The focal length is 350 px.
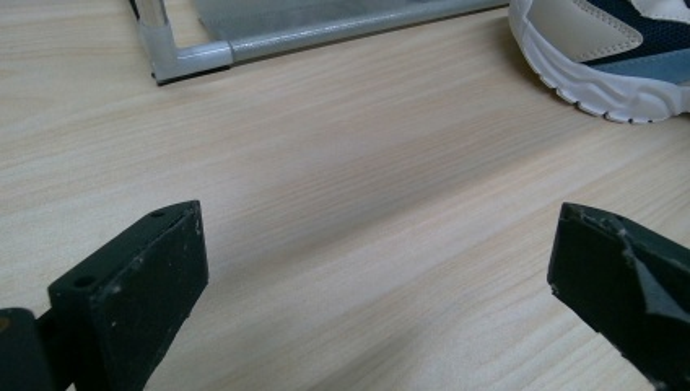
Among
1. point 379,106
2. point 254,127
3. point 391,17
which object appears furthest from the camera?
point 391,17

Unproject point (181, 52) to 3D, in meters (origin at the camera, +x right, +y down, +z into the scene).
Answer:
(-0.075, -0.065, 0.161)

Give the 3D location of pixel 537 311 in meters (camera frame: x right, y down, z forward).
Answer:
(0.078, 0.047, 0.143)

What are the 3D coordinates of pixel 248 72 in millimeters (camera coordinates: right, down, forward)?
(-49, -62, 177)

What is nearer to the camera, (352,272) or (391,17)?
(352,272)

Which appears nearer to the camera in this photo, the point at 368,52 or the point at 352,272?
the point at 352,272

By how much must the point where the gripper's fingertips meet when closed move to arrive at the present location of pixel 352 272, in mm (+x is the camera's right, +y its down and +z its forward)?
(-7, 22, 23)

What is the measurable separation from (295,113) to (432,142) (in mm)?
69

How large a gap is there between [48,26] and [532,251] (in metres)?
0.250

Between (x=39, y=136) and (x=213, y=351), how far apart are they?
0.112 metres

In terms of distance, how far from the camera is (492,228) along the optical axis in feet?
0.520

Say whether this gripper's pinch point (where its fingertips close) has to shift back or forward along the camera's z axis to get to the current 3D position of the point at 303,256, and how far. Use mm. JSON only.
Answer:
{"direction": "forward", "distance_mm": 23}

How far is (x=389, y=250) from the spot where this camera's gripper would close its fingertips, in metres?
0.035

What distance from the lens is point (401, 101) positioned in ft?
0.613

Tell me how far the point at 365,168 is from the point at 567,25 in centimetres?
14.1

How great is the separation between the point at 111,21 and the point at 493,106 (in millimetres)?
207

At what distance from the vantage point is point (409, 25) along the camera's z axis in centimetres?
22.1

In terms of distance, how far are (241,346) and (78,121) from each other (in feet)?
0.381

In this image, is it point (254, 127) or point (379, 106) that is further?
point (379, 106)

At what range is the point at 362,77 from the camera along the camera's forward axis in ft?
0.625

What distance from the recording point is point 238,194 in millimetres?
144

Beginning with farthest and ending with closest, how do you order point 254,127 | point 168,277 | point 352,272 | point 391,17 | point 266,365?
1. point 391,17
2. point 254,127
3. point 352,272
4. point 266,365
5. point 168,277

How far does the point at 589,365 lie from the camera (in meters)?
0.136

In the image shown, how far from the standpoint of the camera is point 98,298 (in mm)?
55

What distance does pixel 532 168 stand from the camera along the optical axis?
181 mm

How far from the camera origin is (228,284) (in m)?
0.126

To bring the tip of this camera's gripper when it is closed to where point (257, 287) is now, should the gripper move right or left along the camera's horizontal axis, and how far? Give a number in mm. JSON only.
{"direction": "left", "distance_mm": 41}
